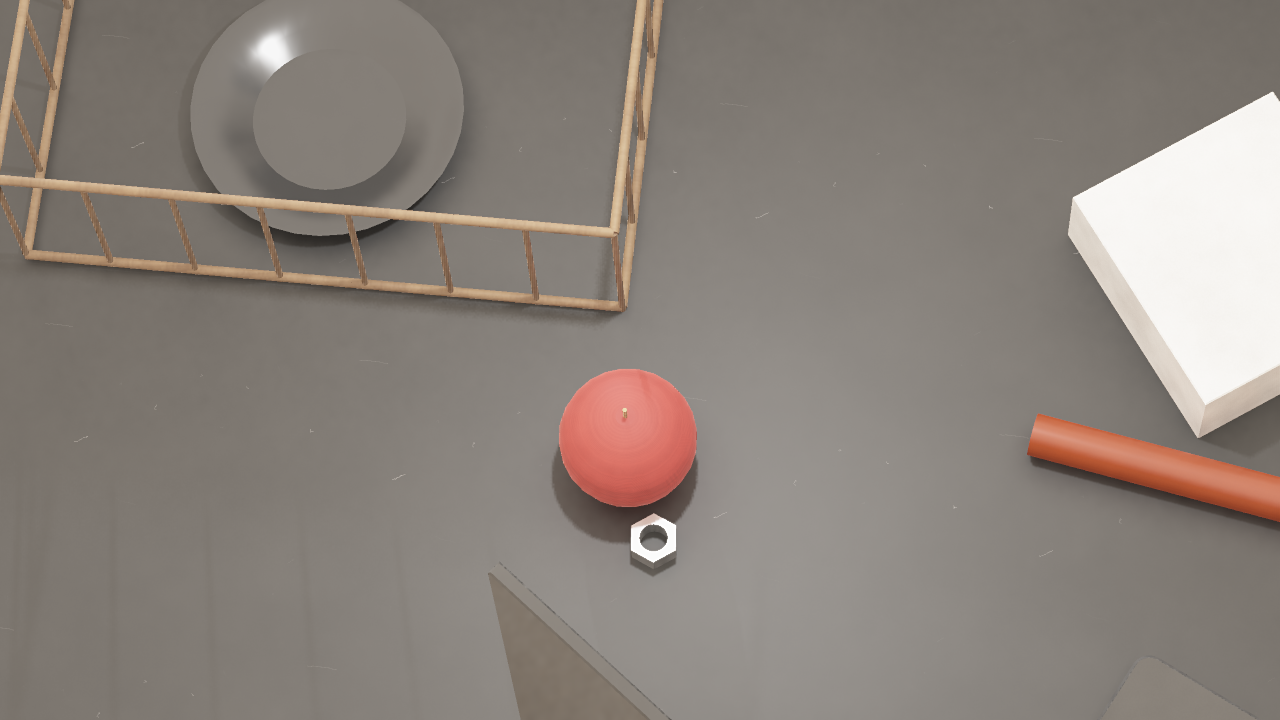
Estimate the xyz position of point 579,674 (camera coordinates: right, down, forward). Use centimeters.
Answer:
(-2.9, 15.1, 216.5)

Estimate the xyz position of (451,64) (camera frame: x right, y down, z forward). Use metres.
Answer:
(-0.113, -0.177, 2.691)

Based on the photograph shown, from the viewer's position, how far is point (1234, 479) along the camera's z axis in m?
2.57

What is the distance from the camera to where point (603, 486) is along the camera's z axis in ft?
8.39

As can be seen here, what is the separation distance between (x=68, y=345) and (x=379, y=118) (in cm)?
23.0

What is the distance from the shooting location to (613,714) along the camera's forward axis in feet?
7.14

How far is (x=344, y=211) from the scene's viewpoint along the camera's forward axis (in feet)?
8.37

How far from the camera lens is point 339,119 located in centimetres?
269.8

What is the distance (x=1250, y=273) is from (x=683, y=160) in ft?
1.14

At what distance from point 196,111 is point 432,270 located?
0.17 m

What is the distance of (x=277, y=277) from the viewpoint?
2661 millimetres

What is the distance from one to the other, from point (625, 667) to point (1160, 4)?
523mm

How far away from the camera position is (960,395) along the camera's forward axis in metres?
2.62

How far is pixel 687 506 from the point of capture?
260.7 cm
